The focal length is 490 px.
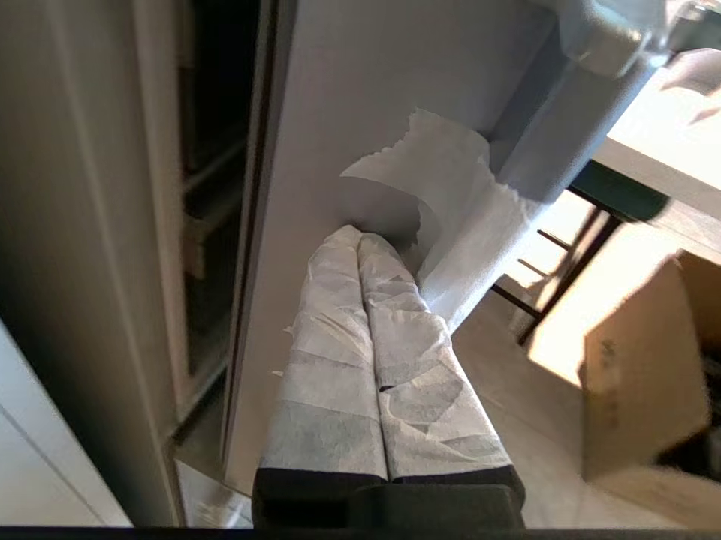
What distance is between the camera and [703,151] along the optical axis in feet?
1.96

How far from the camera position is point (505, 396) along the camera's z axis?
141.0 cm

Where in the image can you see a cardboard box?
(646, 375)

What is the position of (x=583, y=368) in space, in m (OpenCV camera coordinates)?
(0.611, 0.273, 1.406)

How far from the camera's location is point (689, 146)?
59.8 cm

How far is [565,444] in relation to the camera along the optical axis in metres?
1.35

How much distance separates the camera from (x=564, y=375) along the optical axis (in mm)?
1487

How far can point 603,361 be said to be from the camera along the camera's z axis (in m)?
1.30

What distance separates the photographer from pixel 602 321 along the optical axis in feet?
4.47

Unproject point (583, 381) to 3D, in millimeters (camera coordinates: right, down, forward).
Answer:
(602, 304, 1384)

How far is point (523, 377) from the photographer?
1.46 meters
